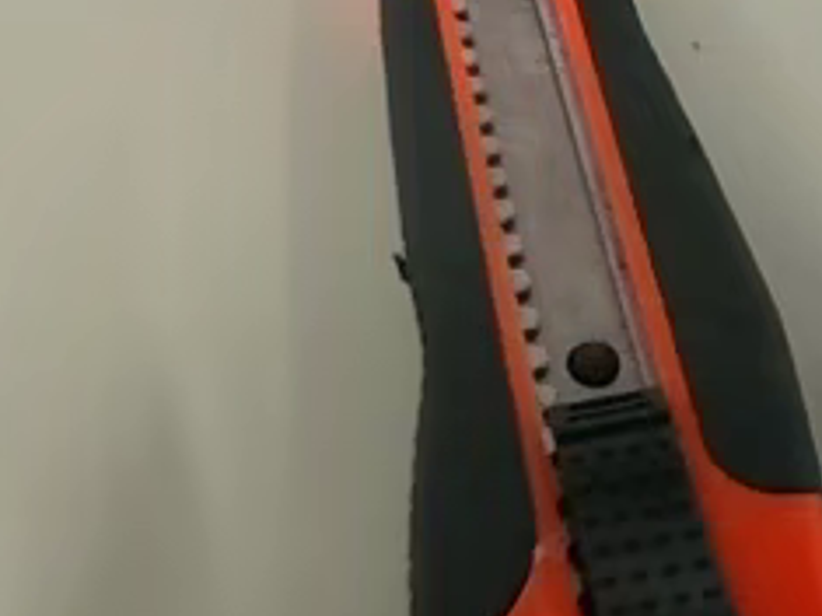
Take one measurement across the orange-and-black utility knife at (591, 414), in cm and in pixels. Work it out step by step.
True size ≈ 3.5 cm
Opposite edges: (417, 428), (797, 399)
Apparent size = sqrt((797 - 417)^2 + (428 - 399)^2) = 381 px
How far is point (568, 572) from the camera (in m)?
0.122
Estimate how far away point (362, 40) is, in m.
0.192
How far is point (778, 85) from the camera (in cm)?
17.3
